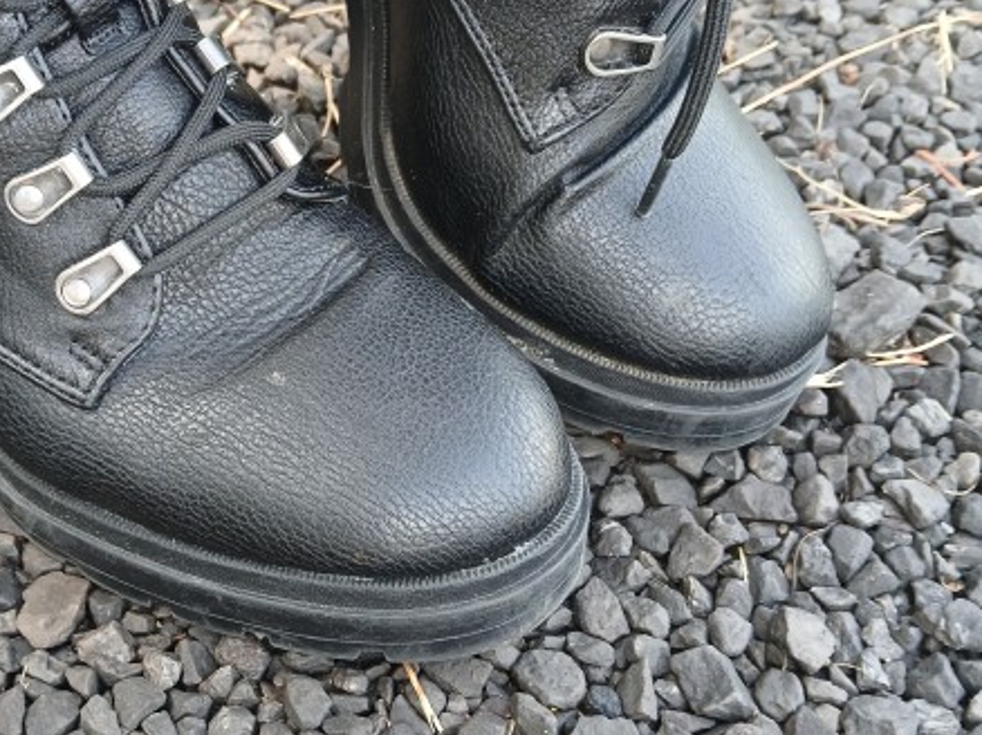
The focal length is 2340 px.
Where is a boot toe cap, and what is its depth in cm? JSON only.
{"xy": [377, 438], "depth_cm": 45.2}
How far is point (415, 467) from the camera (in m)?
0.45
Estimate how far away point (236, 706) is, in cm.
47.4
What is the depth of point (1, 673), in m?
0.48
